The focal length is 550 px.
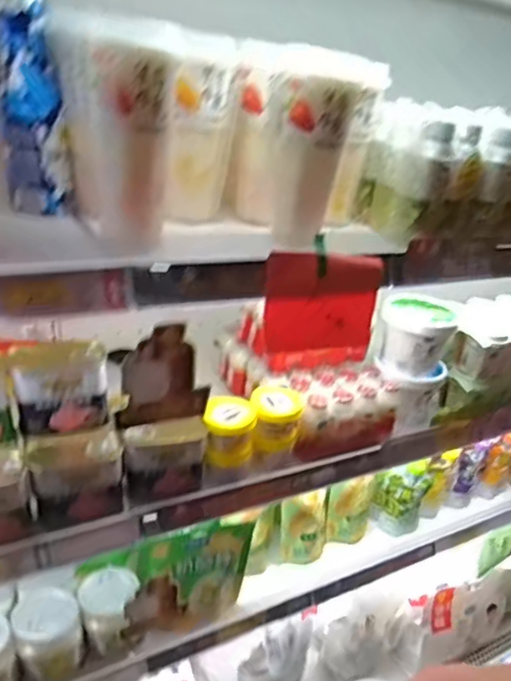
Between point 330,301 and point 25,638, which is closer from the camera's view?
point 330,301

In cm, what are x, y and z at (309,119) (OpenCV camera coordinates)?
(5.3, -20.1, 56.5)

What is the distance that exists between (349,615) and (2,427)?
2.616 ft

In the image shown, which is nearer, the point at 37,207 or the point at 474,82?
the point at 37,207

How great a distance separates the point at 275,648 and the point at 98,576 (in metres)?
0.422

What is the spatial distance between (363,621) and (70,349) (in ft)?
2.674

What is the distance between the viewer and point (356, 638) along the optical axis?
1018 millimetres

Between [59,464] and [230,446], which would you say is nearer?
[59,464]

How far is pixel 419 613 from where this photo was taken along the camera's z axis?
1085mm

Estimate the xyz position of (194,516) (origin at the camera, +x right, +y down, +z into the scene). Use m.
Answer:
(-0.076, 0.222, 0.671)

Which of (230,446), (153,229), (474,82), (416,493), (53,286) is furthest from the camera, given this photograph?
(474,82)

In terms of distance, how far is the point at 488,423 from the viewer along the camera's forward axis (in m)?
0.881

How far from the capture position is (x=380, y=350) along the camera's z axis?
87.2cm

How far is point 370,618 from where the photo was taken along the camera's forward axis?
3.438 feet

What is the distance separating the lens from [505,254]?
2.464 feet

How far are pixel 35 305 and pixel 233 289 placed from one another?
182mm

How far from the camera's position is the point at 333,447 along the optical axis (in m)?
0.784

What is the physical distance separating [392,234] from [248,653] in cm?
75.8

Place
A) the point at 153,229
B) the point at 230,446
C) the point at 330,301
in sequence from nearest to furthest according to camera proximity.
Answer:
the point at 153,229
the point at 330,301
the point at 230,446

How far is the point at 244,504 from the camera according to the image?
71.4cm

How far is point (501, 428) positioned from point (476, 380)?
9.2cm

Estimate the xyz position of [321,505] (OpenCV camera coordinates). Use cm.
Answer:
(12.1, 30.0, 96.2)

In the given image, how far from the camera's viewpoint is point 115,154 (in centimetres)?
50.5
